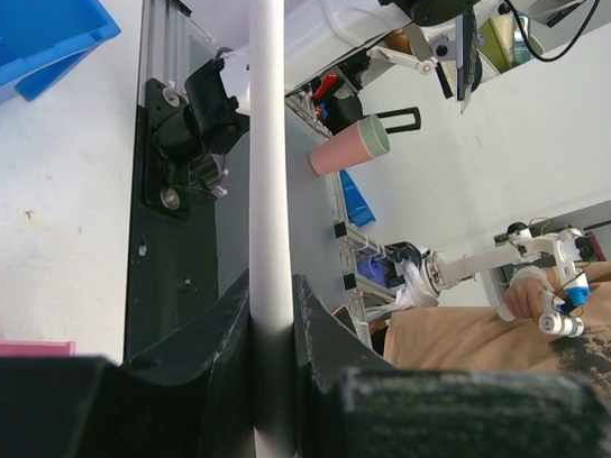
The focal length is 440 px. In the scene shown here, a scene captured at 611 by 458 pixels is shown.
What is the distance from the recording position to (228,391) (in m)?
0.070

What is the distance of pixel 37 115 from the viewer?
0.430 m

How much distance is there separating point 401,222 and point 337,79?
1.246 m

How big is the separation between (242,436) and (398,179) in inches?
95.70

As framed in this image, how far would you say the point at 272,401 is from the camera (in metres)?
0.094

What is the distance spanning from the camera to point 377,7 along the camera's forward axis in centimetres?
37.8

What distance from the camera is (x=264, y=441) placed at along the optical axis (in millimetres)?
94

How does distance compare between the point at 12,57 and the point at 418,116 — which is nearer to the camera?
the point at 12,57

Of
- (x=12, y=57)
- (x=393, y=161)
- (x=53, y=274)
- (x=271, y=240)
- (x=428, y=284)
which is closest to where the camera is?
(x=271, y=240)

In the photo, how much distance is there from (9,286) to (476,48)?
0.705 meters

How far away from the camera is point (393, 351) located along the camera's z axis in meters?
1.100

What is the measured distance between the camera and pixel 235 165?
70.4cm

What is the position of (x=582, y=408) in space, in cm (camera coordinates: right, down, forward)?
(2.0, 1.3, 3.2)

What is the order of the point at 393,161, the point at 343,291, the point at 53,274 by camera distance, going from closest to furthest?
1. the point at 53,274
2. the point at 343,291
3. the point at 393,161

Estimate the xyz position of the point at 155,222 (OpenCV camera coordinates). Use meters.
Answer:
(-0.177, -0.007, 0.517)

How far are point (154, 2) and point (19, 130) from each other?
1.199ft

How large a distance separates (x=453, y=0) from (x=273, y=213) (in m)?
0.351

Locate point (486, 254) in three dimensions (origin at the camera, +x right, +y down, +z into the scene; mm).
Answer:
(438, 61, 1078)

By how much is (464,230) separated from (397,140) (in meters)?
0.655

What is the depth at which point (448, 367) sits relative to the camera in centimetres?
100.3

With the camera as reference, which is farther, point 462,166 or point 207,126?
point 462,166

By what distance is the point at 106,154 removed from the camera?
489 mm

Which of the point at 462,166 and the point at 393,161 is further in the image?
the point at 393,161
